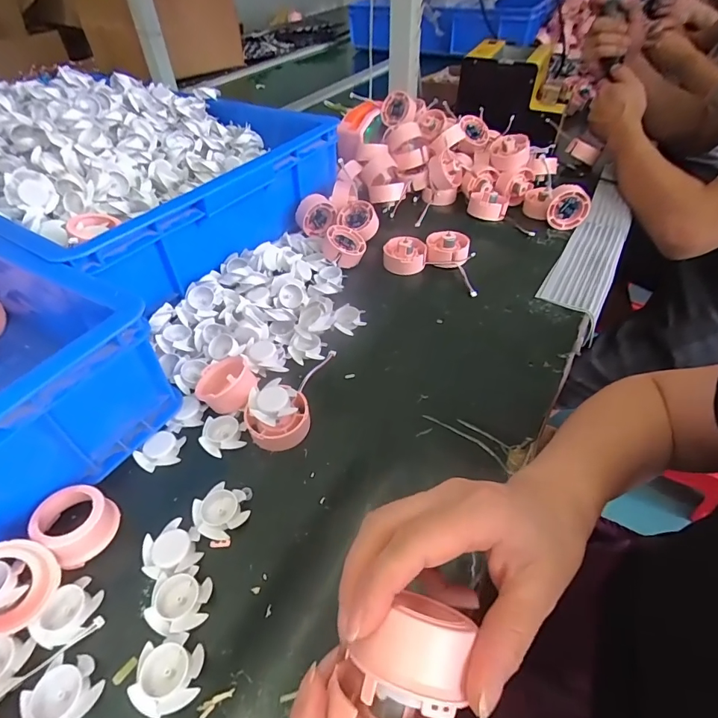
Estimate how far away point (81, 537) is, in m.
0.304
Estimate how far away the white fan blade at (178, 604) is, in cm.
29.0
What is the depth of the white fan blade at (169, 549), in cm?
31.4
